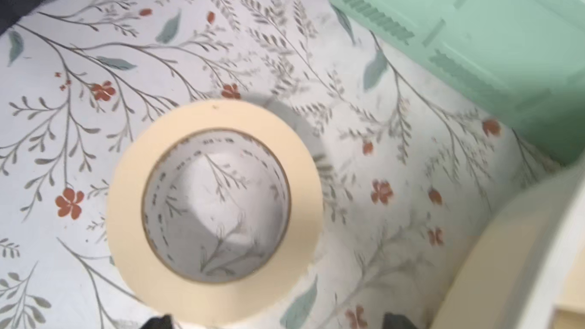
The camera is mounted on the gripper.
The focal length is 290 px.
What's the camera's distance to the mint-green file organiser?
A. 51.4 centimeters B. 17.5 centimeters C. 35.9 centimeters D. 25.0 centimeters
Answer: B
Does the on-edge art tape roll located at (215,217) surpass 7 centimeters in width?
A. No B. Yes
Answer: B
